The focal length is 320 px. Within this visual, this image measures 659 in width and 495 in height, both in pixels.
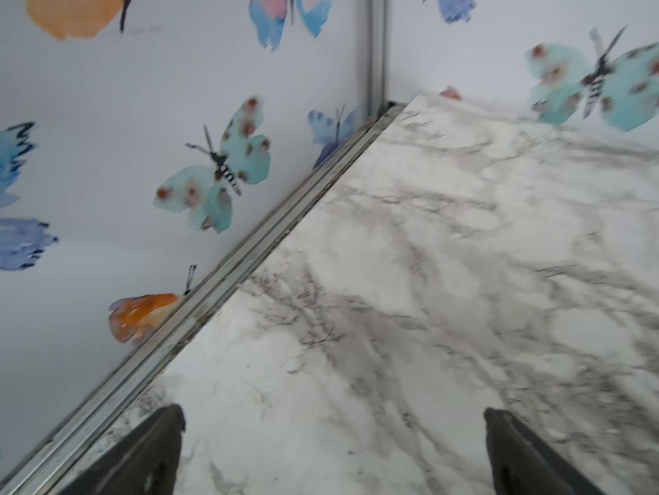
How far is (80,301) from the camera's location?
26.5 centimetres

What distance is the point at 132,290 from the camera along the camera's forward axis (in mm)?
300

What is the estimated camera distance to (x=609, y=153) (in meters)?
0.34

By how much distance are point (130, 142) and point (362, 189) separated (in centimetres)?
21.8

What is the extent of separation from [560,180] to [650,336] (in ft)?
0.51

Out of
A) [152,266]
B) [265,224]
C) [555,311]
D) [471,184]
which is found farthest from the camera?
[265,224]

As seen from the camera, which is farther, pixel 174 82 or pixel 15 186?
pixel 174 82

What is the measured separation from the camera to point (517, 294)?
25.9 centimetres

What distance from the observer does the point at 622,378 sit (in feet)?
0.71

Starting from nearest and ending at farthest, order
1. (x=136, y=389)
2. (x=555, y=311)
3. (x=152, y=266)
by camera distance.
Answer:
1. (x=555, y=311)
2. (x=136, y=389)
3. (x=152, y=266)

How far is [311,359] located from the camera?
0.25 m

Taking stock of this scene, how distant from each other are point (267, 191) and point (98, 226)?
0.19m

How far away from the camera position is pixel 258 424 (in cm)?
22.7

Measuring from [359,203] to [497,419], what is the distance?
26.6 centimetres

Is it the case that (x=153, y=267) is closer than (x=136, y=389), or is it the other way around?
(x=136, y=389)

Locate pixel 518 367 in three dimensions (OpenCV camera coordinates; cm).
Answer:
(13.5, 8.0, 22.8)

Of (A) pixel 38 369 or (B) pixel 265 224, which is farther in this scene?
(B) pixel 265 224

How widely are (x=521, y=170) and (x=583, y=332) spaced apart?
6.77 inches

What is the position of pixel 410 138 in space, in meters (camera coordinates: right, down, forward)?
(0.102, -0.126, 0.393)

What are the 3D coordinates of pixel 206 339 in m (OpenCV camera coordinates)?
(-0.103, 0.072, 0.267)

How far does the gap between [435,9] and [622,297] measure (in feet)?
1.13

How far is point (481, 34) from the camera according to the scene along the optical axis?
0.37m

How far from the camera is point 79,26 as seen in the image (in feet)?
0.66
